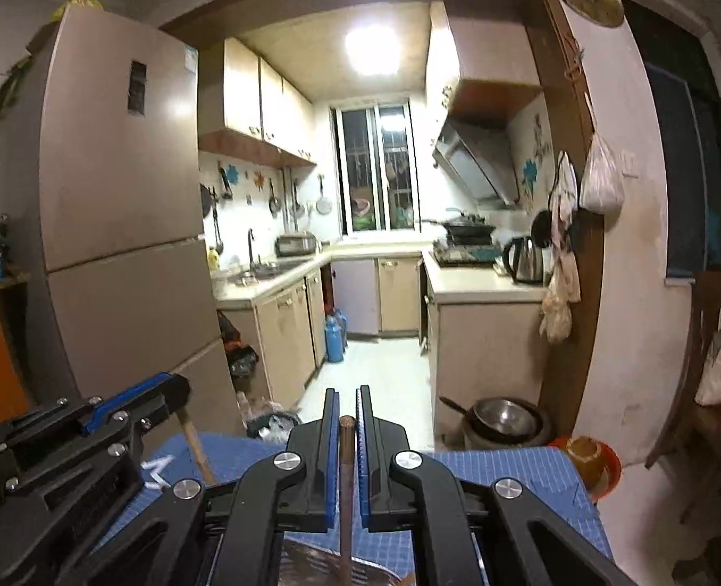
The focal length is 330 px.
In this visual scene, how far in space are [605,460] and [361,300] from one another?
7.465ft

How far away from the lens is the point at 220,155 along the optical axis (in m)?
2.03

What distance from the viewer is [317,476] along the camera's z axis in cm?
7.3

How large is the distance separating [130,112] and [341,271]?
2.30 meters

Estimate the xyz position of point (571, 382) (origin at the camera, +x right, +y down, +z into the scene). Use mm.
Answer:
(839, 336, 1062)

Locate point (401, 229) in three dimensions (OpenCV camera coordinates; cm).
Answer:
(41.7, -63.6, 325.6)

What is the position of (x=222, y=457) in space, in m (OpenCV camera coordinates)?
(-0.252, 0.300, 0.508)

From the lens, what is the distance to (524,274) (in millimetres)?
1333

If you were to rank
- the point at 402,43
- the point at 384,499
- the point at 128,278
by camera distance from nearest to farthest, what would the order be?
the point at 384,499 → the point at 128,278 → the point at 402,43

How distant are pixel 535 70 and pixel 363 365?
220.8 centimetres

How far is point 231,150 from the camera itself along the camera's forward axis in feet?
6.45

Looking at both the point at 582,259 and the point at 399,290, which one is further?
the point at 399,290

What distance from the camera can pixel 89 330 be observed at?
540 millimetres

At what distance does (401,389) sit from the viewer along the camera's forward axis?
207.2cm

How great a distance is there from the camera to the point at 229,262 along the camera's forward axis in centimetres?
214.3

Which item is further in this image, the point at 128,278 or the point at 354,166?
the point at 354,166

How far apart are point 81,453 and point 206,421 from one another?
986mm

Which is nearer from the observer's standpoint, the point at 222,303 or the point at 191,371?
the point at 191,371

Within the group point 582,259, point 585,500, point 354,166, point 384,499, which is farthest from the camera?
point 354,166

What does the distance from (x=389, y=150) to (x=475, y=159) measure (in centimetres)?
158.2

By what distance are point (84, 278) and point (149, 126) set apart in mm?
452

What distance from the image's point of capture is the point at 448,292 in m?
1.28

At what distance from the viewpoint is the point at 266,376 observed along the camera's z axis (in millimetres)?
1526
